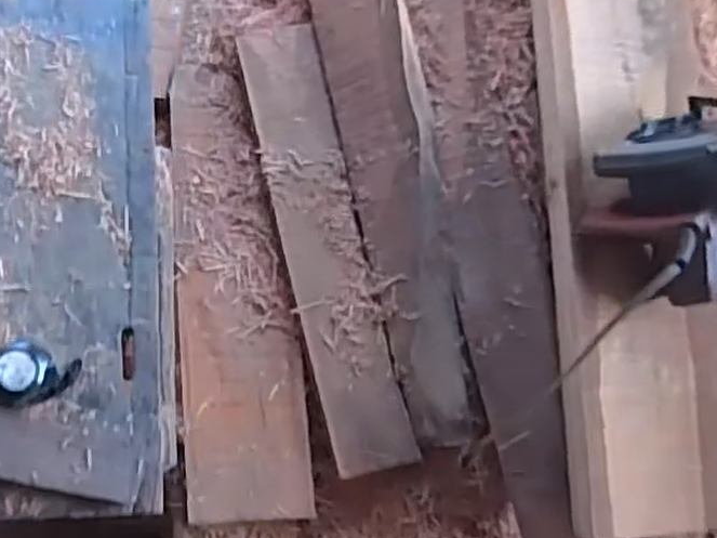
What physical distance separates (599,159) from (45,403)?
0.723 meters

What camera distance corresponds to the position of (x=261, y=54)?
118.0 centimetres

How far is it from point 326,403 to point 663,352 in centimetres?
45.5

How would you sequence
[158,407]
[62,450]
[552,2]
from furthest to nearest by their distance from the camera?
[552,2] → [158,407] → [62,450]

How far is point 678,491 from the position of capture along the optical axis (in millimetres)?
1067

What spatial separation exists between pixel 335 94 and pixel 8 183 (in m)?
0.545

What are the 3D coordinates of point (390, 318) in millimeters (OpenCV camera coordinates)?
(41, 76, 1115)

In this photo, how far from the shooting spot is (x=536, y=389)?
107.7 cm

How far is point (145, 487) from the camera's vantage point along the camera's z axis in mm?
764

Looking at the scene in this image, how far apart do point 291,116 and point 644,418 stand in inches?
25.67

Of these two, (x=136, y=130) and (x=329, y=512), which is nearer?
(x=136, y=130)

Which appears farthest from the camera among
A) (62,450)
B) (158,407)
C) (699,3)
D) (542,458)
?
(699,3)

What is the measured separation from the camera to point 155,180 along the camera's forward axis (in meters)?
0.876

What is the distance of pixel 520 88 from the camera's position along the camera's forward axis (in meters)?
1.185

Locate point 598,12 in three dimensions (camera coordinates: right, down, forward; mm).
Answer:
(329, -355, 1213)

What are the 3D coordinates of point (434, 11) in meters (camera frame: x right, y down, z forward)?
(0.099, -0.369, 1.205)

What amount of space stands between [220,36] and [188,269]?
411mm

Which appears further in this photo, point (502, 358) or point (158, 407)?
point (502, 358)

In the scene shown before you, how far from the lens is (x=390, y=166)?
114.6cm

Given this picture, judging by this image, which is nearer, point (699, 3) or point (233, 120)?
point (233, 120)

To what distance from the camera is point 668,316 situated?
109.8cm

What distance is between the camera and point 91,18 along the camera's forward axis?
2.933 ft

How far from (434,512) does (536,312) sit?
32.8 cm
